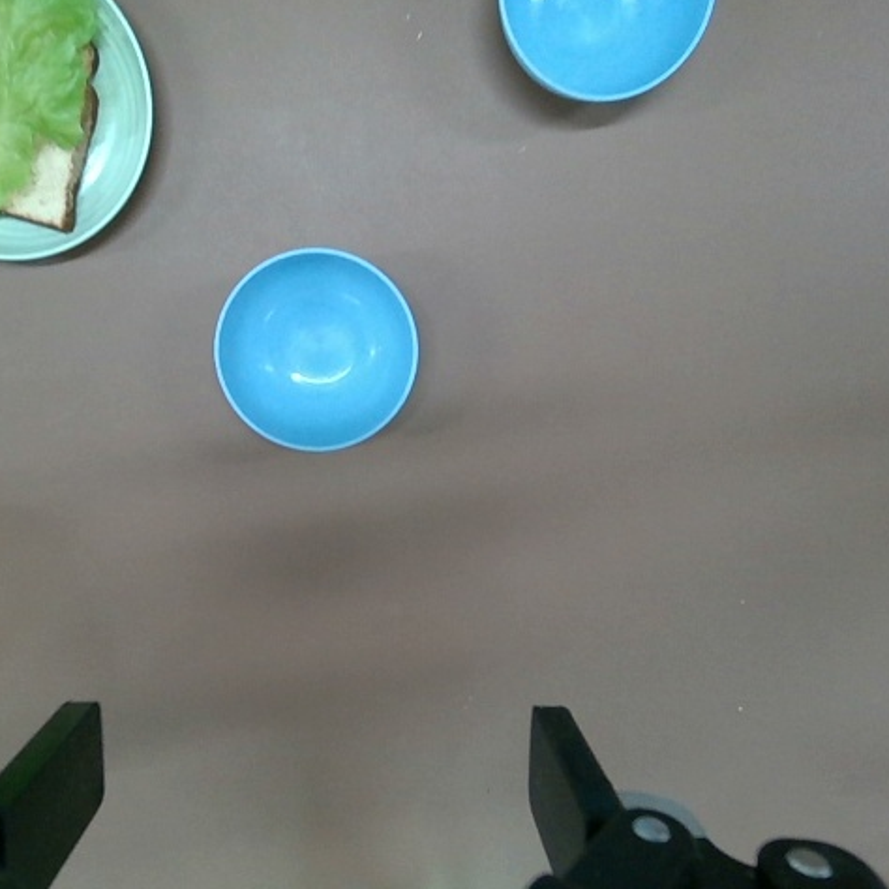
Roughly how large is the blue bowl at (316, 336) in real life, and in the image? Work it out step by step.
Actual span ~ 13.3 cm
Edge pixels: (244, 278), (387, 421)
Span in the image = sqrt((387 - 244)**2 + (421 - 278)**2) = 202 px
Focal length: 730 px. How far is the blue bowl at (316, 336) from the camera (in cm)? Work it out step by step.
Depth = focal length * actual span / span in the image = 730 * 13.3 / 202 = 48.1 cm
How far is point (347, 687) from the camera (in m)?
0.596
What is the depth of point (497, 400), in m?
0.545
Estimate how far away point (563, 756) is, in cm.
12.6
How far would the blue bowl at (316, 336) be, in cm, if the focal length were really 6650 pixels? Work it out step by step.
Depth = focal length * actual span / span in the image = 6650 * 13.3 / 202 = 437.8 cm
